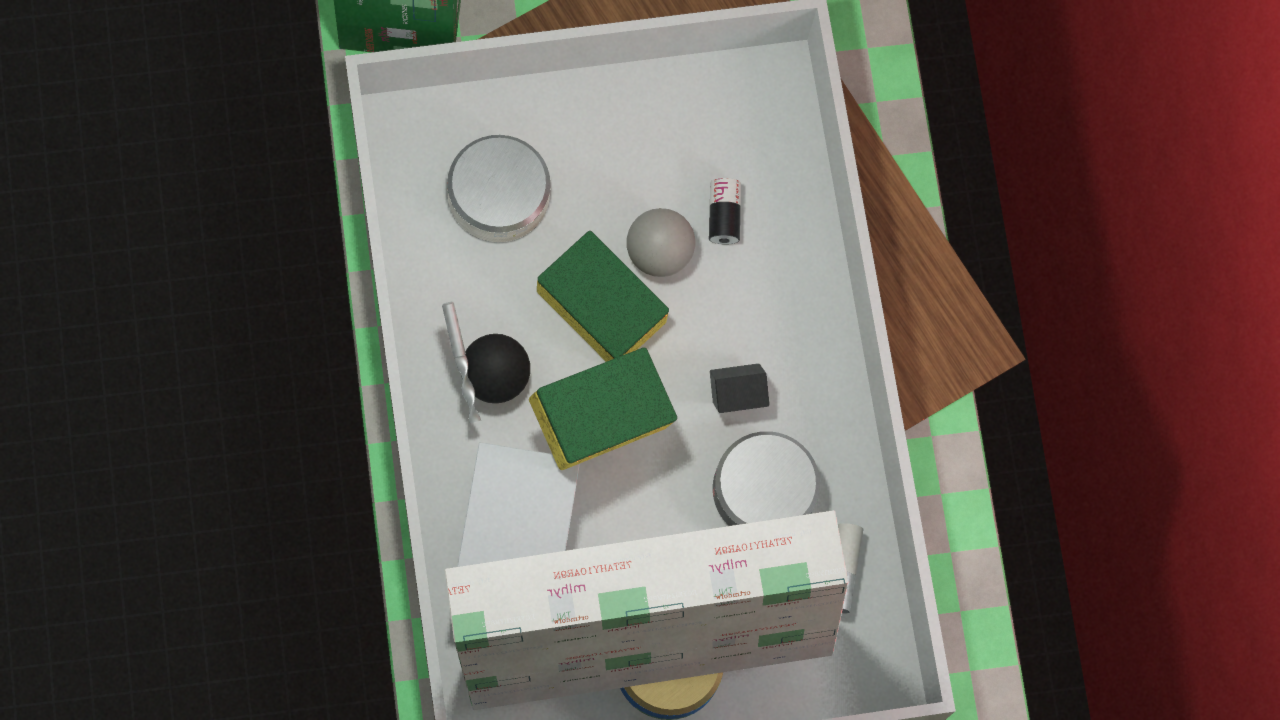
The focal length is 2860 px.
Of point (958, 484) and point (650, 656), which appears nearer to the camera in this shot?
point (650, 656)

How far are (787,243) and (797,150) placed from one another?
83 millimetres

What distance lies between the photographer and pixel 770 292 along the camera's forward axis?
237.7 centimetres

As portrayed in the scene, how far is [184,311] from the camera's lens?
3250 mm

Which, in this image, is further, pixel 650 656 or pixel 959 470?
pixel 959 470

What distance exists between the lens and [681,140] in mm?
2408

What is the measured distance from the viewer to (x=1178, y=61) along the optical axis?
2562mm

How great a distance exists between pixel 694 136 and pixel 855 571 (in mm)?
395

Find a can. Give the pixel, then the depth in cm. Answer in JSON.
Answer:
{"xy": [765, 479], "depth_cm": 230.0}

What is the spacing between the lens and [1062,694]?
125.75 inches

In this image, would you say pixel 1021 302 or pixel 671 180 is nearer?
pixel 671 180

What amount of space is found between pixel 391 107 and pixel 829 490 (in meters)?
0.49

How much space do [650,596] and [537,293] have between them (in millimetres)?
395

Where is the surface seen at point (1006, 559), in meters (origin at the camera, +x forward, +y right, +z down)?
(3.230, 0.414, 0.225)

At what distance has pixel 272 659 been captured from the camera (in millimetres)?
3153

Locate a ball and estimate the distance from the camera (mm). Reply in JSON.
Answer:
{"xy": [497, 368], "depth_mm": 2290}

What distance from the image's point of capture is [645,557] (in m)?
2.06

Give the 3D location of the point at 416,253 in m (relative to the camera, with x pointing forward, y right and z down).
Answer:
(2.368, -0.185, -0.088)

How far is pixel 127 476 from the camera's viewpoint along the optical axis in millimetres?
3197
